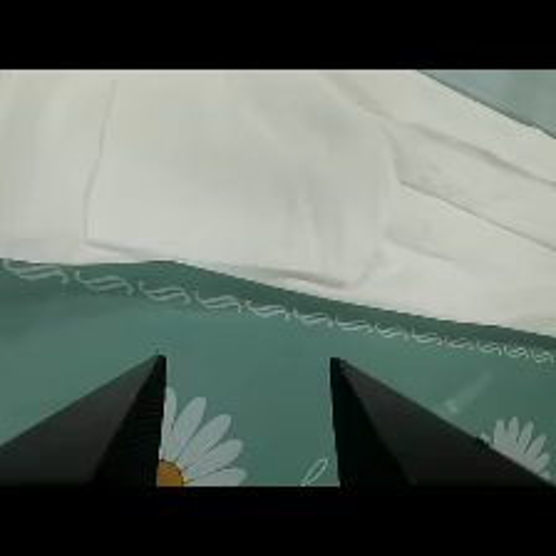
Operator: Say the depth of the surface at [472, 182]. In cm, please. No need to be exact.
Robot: Somewhere near 45 centimetres.
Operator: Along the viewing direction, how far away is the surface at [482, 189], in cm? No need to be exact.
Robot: It's 45 centimetres away.
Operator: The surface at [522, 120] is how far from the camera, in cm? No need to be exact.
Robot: The camera is 46 centimetres from the surface at [522, 120].
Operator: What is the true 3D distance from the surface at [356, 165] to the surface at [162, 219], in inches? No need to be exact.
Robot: Straight line: 6 inches.
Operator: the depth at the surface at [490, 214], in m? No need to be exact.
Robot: Depth: 0.46 metres.
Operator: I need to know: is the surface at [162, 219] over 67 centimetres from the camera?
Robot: No
